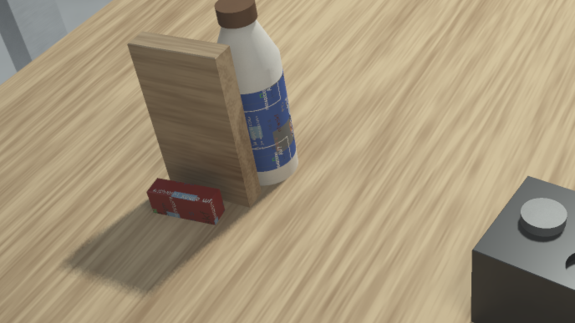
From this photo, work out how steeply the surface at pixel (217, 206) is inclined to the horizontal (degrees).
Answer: approx. 90 degrees
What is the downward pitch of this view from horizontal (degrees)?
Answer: approx. 39 degrees
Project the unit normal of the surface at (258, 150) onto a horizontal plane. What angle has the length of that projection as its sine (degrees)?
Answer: approx. 90 degrees
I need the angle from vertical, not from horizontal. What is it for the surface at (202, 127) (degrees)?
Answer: approx. 0 degrees
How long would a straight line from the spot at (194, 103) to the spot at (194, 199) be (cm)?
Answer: approx. 7.9 centimetres
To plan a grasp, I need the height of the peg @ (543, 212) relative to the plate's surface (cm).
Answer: approx. 0.7 centimetres
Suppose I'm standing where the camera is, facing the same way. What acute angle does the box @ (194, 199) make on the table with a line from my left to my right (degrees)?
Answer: approx. 23 degrees
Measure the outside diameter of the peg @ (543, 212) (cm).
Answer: approx. 2.7 centimetres
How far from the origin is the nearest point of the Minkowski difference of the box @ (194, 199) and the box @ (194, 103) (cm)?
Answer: approx. 1.0 centimetres
